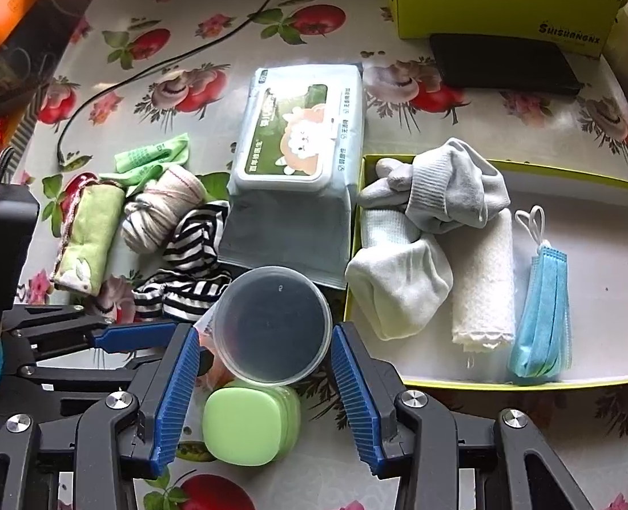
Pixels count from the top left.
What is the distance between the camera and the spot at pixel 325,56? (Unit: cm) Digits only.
32.9
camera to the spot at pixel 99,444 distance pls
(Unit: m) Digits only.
0.059
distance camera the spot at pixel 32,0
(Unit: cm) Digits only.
33.7
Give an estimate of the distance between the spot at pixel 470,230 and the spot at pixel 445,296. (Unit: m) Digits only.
0.049
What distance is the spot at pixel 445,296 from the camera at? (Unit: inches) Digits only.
8.5
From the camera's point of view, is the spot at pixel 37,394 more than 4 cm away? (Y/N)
Y
